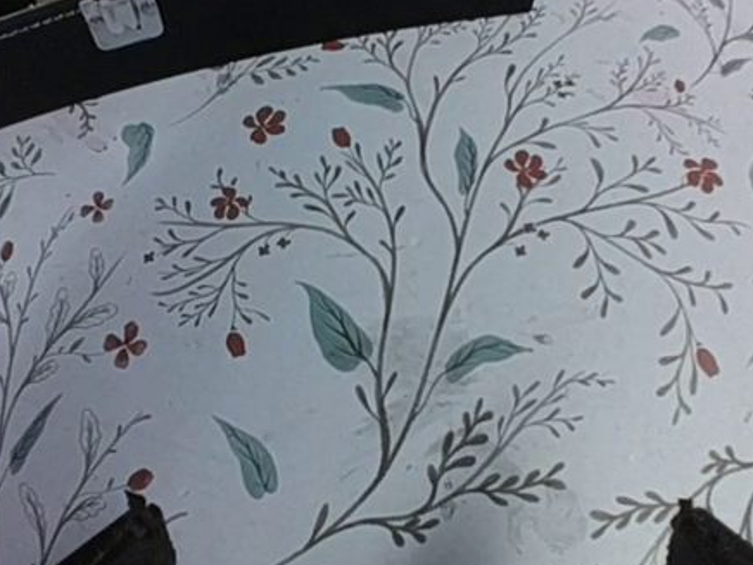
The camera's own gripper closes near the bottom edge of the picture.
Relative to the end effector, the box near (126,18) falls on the left.
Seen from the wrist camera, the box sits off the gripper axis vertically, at 3 in up.
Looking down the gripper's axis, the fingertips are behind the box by 5 in.
